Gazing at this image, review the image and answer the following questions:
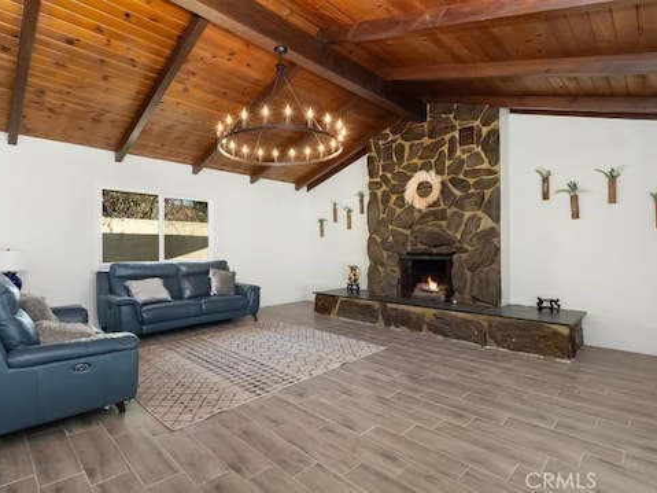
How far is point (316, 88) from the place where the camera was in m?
5.23

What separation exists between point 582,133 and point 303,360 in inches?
176

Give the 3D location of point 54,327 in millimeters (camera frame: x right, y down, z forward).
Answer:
(-2030, 598, 2525)

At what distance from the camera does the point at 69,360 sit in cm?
235

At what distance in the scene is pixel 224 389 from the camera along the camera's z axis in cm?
320

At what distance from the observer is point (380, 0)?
323 centimetres

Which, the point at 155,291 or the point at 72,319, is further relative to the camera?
the point at 155,291

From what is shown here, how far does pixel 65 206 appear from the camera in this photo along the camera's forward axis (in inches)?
195

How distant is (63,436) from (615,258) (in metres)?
5.87

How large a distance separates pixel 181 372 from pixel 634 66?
5.07 m

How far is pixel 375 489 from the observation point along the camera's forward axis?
1.97 meters

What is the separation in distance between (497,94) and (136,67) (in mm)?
4628

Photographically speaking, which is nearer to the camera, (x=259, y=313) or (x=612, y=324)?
(x=612, y=324)

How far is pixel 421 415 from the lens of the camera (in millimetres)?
2826

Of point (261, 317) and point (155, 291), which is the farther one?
point (261, 317)

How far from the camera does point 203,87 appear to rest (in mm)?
4600

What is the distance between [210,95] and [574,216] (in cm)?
499

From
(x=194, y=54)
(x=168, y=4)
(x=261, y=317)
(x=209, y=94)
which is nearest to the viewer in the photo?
(x=168, y=4)

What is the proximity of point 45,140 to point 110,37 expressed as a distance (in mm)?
2228

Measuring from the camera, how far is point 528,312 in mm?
4858

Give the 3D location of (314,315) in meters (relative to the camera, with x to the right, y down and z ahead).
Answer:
(-0.28, 1.24, 6.61)

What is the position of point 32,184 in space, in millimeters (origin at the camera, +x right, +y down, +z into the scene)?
(-4042, -840, 4629)

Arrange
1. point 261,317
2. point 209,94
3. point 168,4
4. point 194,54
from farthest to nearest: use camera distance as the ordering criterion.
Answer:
point 261,317, point 209,94, point 194,54, point 168,4
